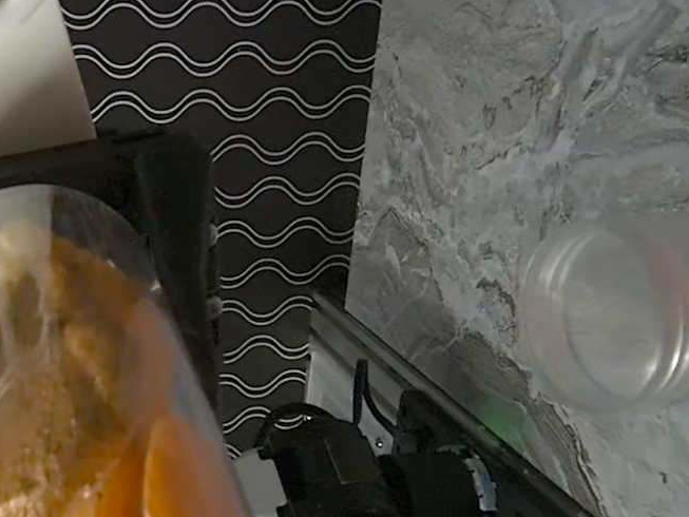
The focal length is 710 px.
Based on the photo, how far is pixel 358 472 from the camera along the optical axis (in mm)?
518

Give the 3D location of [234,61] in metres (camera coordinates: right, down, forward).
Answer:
(-0.109, -0.179, 0.721)

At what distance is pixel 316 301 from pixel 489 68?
0.320 meters

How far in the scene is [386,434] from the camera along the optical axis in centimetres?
67.6

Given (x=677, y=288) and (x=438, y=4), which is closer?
(x=677, y=288)

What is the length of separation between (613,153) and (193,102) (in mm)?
379

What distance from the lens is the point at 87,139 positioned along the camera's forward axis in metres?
0.209

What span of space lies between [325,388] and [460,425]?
9.29 inches

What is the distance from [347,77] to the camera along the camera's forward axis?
773 millimetres

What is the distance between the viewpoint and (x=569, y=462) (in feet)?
1.655

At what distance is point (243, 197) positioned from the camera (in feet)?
2.497

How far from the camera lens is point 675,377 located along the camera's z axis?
28.3cm

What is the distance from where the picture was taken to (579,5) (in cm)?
49.9

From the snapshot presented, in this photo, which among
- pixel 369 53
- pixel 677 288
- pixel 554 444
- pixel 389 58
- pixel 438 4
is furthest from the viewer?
pixel 369 53

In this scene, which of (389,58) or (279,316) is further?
(279,316)

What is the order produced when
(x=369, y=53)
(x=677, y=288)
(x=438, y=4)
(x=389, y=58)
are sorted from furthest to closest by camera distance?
(x=369, y=53), (x=389, y=58), (x=438, y=4), (x=677, y=288)

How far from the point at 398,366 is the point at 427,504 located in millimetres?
155

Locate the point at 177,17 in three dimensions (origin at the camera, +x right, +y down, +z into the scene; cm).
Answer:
(-15.7, -21.4, 68.6)

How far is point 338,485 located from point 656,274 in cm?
27.6

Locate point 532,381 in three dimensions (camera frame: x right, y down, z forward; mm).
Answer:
(112, 77, 532)

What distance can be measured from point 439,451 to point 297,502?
118 millimetres

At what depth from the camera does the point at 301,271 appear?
81.1 cm
